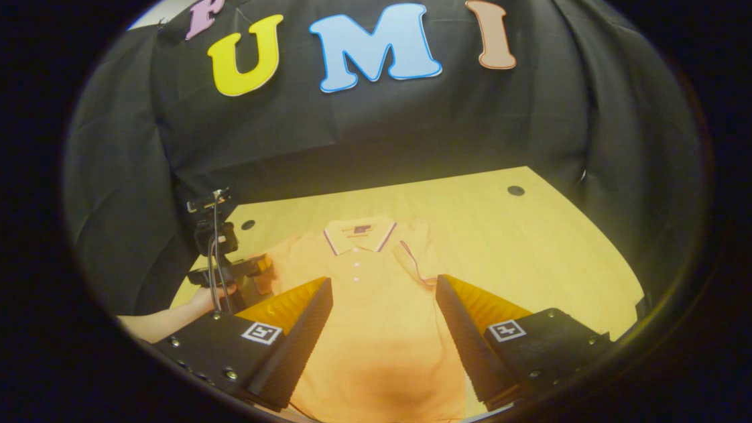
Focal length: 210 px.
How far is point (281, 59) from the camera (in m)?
0.50
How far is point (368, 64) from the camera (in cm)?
51.7
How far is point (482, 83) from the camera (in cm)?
53.9
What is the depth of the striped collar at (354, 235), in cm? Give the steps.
Actual size ~ 15.2 cm
Opposite edges: (326, 239), (391, 232)
Size in pixels = sqrt((391 - 326)**2 + (239 - 232)**2) = 65 px
Depth = focal length * actual size / size in pixels = 210 * 15.2 / 65 = 49.1 cm
